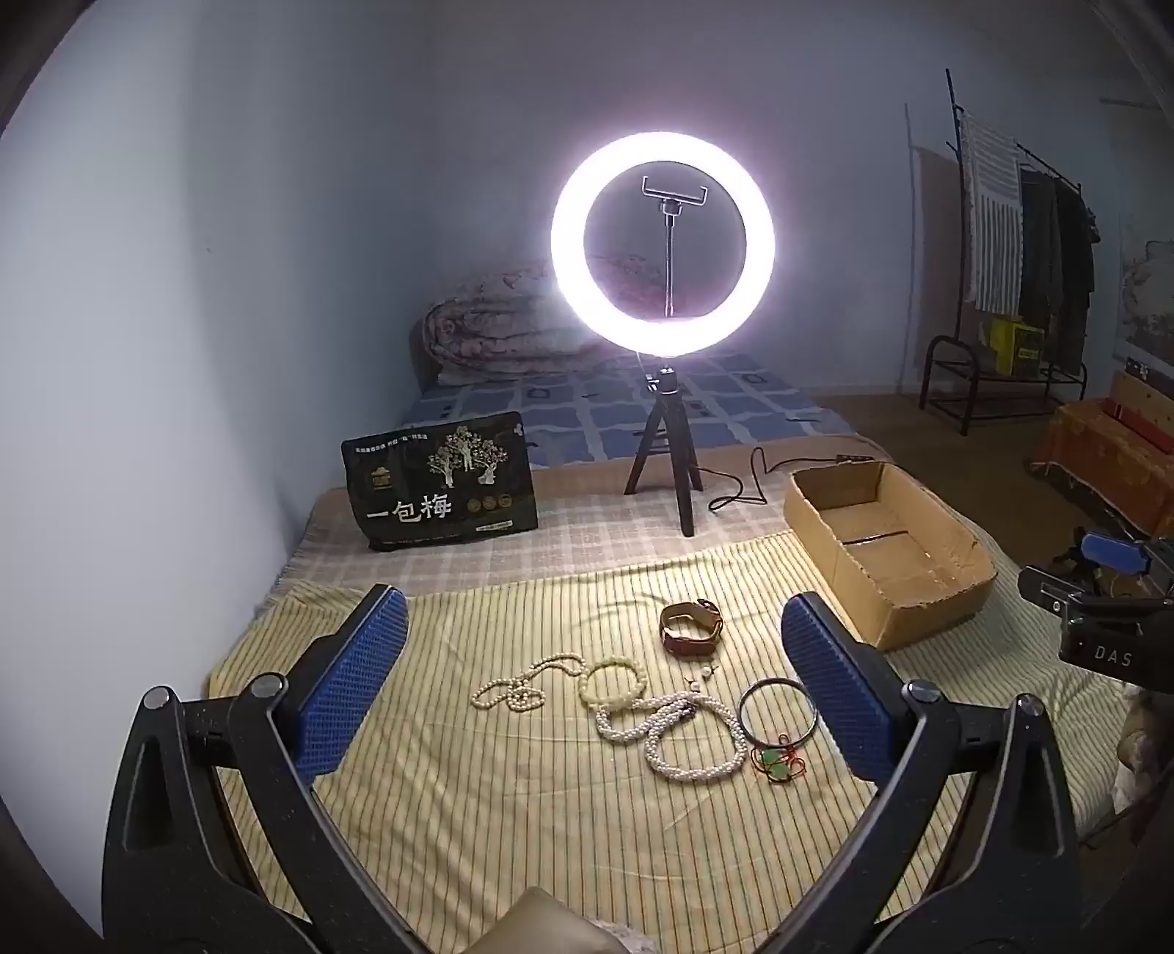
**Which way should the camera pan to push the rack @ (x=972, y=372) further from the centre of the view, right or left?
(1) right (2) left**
2

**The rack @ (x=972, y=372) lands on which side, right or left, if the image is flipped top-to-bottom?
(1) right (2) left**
1

